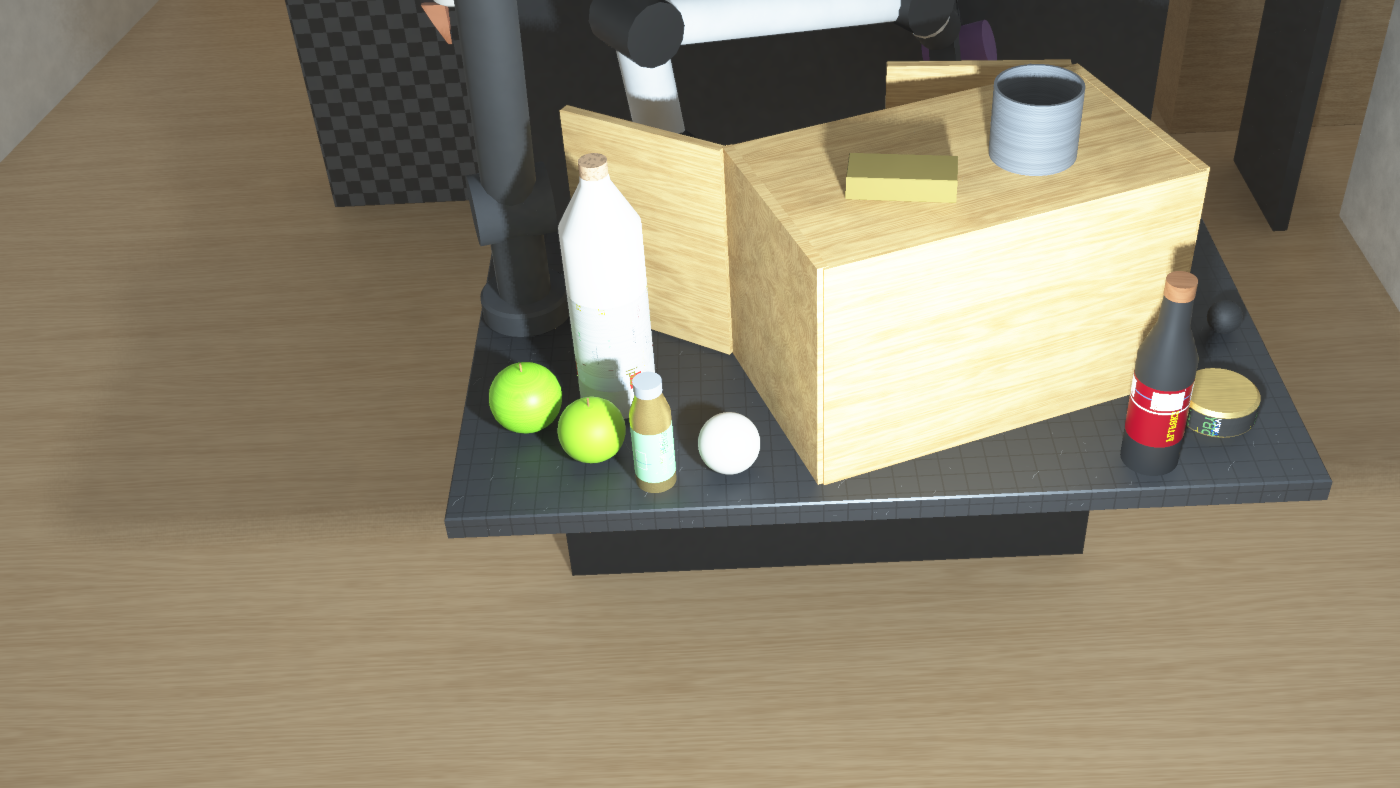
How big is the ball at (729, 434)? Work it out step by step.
Real size ≈ 6.5 cm
Edge pixels: (729, 412), (729, 474)
Apparent size = 474 - 412 = 62 px
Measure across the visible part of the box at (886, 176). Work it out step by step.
Real size ≈ 10.9 cm
Edge pixels: (846, 175), (957, 179)
Apparent size = sqrt((957 - 846)^2 + (179 - 175)^2) = 111 px
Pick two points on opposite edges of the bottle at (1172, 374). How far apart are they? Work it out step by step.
Real size ≈ 5.8 cm
Edge pixels: (1135, 367), (1194, 379)
Apparent size = sqrt((1194 - 1135)^2 + (379 - 367)^2) = 60 px
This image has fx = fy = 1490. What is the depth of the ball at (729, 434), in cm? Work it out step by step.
Distance = focal length * real size / apparent size = 1490 * 6.5 / 62 = 156.2 cm
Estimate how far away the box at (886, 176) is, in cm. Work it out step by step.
Distance = focal length * real size / apparent size = 1490 * 10.9 / 111 = 146.3 cm
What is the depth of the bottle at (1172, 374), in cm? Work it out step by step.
Distance = focal length * real size / apparent size = 1490 * 5.8 / 60 = 144.0 cm
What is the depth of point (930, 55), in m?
1.99
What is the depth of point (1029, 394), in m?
1.62
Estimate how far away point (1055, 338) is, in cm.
157.9
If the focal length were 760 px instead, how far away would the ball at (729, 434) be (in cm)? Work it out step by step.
Distance = focal length * real size / apparent size = 760 * 6.5 / 62 = 79.7 cm
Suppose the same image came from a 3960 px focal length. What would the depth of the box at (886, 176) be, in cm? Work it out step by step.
Distance = focal length * real size / apparent size = 3960 * 10.9 / 111 = 388.9 cm
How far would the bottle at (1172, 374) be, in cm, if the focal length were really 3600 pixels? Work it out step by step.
Distance = focal length * real size / apparent size = 3600 * 5.8 / 60 = 348.0 cm
